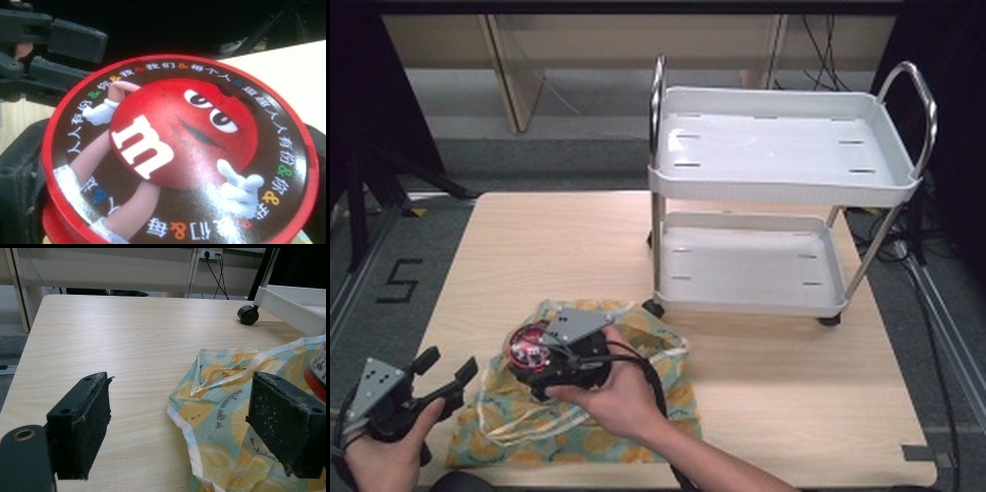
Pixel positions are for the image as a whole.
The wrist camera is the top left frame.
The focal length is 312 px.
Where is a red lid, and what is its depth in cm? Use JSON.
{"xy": [177, 161], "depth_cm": 7.4}
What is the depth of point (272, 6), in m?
1.322
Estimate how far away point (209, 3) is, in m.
1.186
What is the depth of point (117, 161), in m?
0.074
